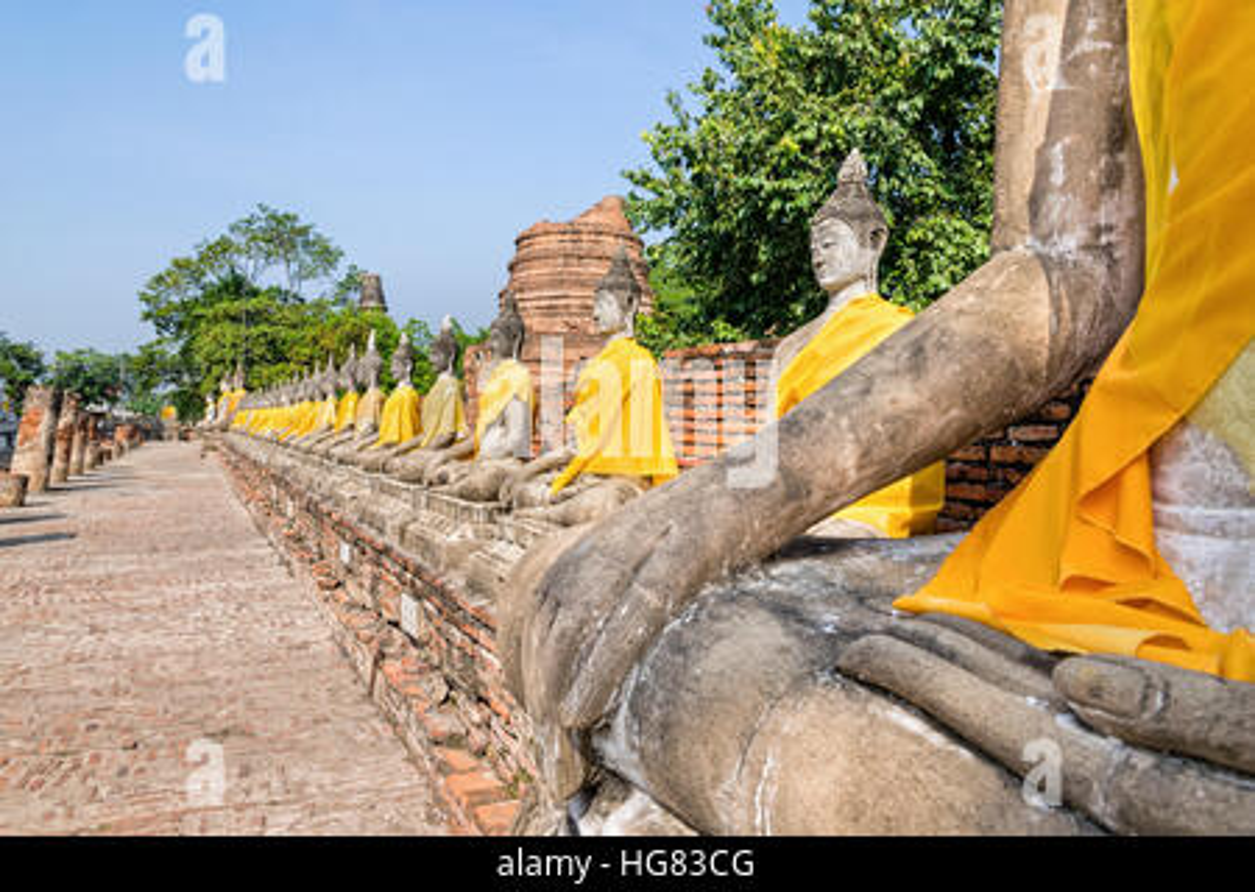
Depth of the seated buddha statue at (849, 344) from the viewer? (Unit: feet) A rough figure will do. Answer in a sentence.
The z-distance from the camera to the seated buddha statue at (849, 344) is 15 feet.
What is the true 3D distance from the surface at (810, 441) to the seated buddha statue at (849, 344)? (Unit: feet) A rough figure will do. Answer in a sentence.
The straight-line distance between the surface at (810, 441) and the seated buddha statue at (849, 344) is 5 feet.
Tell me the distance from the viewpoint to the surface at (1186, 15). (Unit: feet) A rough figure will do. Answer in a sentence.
The depth of the surface at (1186, 15) is 9 feet.
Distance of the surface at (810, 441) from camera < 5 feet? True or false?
False
